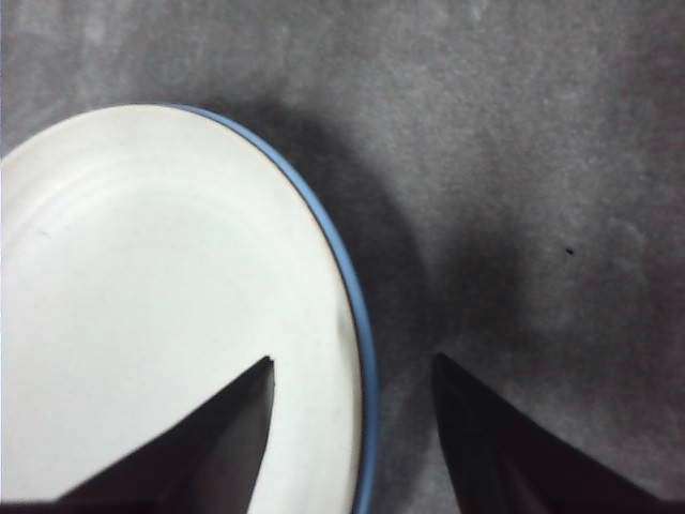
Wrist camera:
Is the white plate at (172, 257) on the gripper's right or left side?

Left

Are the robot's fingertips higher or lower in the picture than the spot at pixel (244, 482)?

Higher

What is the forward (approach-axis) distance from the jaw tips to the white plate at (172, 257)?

0.07 metres

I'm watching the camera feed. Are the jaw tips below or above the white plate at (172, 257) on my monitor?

Below

